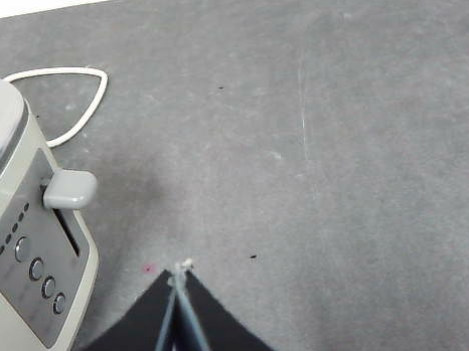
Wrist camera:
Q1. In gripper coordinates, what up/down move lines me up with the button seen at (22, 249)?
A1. 0.052 metres down

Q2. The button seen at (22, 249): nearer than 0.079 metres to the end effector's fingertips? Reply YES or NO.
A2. NO

